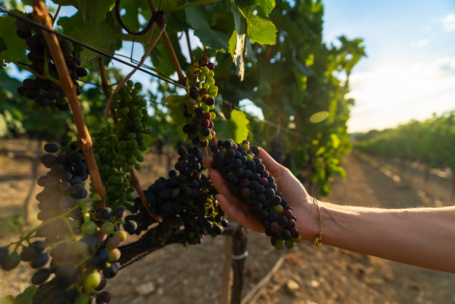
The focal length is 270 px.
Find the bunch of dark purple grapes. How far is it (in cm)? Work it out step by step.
Pixel: (256, 190)
Edges: (221, 140), (293, 243)
Apparent size = sqrt((293 - 221)^2 + (243 - 140)^2) = 126 px
Real size: about 16.3 cm
Distance = focal length * real size / apparent size = 270 * 16.3 / 126 = 34.9 cm
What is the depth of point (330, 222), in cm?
41.0
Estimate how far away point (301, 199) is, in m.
0.423
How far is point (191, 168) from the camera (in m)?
0.375
